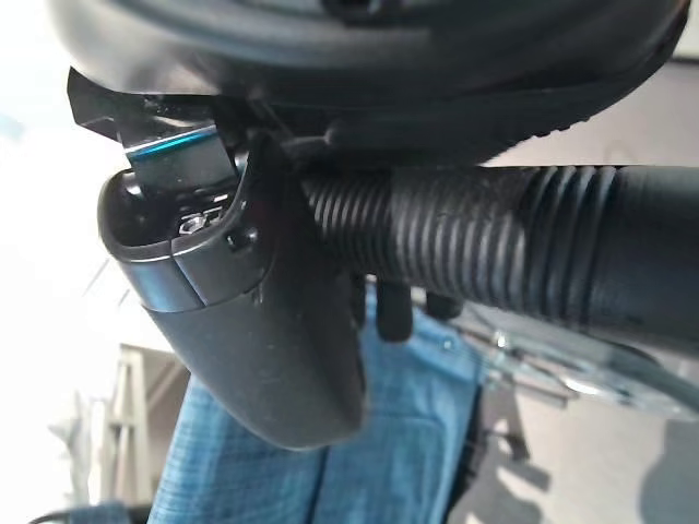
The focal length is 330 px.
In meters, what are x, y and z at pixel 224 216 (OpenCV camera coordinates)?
(-0.023, -0.010, 0.060)

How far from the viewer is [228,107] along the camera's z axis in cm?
6.1

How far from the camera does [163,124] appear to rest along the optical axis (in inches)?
2.43

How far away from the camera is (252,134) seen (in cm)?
6.5

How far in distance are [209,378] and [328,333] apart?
31 mm

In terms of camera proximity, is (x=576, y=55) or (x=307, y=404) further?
(x=307, y=404)

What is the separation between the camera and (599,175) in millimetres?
61

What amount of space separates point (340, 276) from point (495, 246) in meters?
0.037

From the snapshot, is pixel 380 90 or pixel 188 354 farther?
pixel 188 354

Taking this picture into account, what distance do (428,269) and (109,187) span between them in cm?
6.9

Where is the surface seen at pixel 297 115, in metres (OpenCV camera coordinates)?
(-0.010, -0.031, 0.063)

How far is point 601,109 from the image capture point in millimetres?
63

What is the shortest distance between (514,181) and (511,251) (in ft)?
0.047

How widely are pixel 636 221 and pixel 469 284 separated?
0.095 ft

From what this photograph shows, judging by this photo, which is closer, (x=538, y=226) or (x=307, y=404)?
(x=538, y=226)

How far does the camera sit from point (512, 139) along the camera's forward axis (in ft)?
0.218

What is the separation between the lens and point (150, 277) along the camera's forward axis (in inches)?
2.47

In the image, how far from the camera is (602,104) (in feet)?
0.201

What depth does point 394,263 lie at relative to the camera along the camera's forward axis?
0.249ft

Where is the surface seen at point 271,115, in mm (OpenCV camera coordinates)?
(-15, -31, 64)
